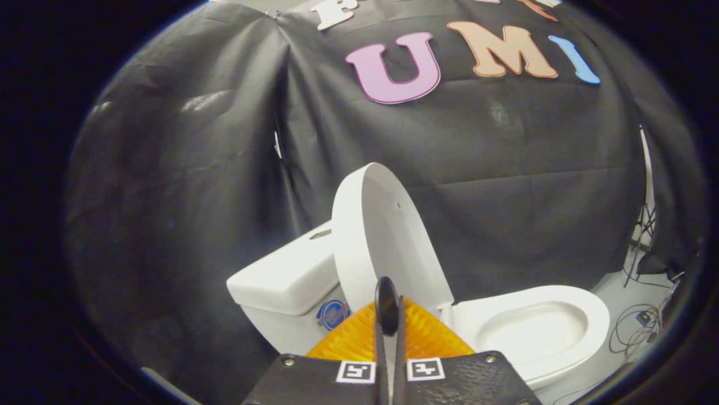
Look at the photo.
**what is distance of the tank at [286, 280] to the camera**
roughly 7.1 in

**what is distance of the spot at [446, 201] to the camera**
roughly 26.0 in

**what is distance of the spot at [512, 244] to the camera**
roughly 23.5 in

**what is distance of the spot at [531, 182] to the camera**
roughly 21.2 in

